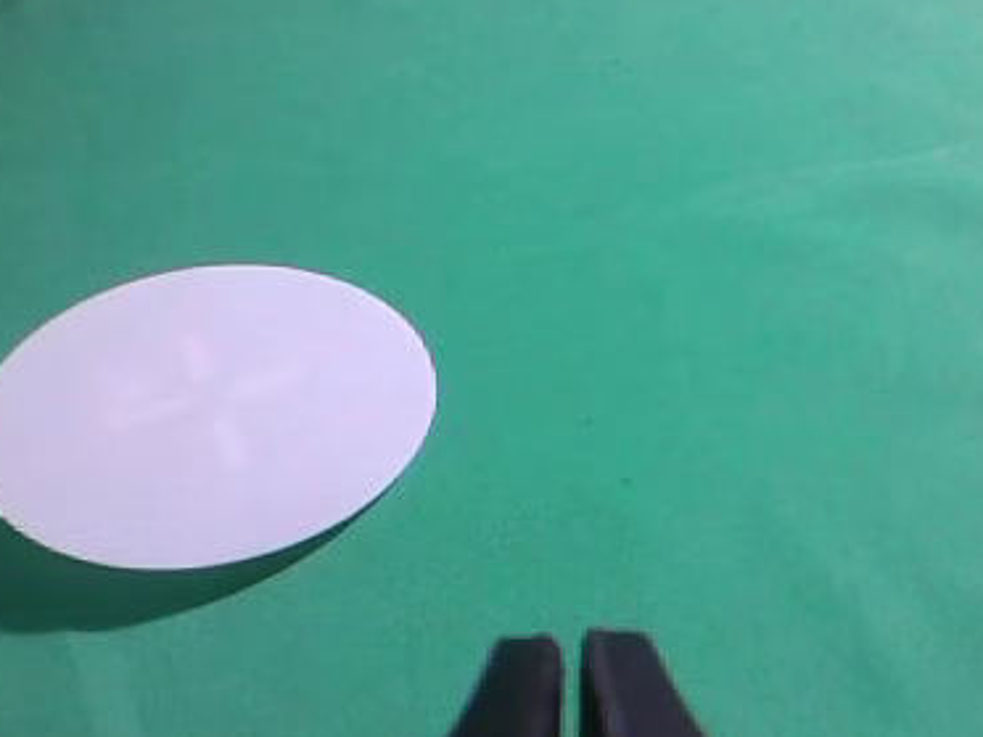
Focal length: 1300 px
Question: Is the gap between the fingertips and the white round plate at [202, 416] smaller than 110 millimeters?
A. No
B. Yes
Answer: A. No

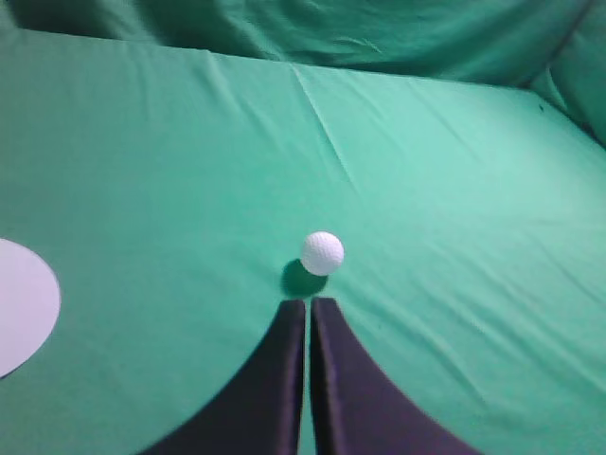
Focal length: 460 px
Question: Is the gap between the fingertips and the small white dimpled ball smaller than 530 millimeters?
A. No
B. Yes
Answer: B. Yes

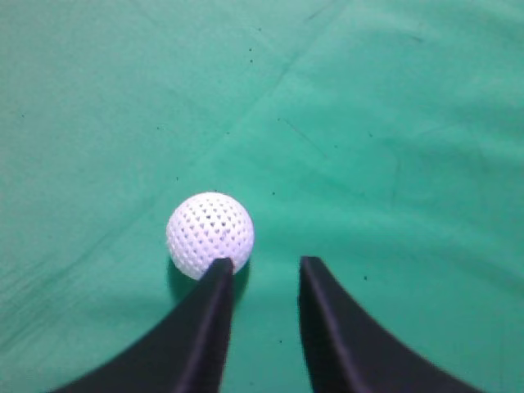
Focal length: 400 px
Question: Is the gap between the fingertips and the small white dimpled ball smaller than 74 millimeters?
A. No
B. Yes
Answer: B. Yes

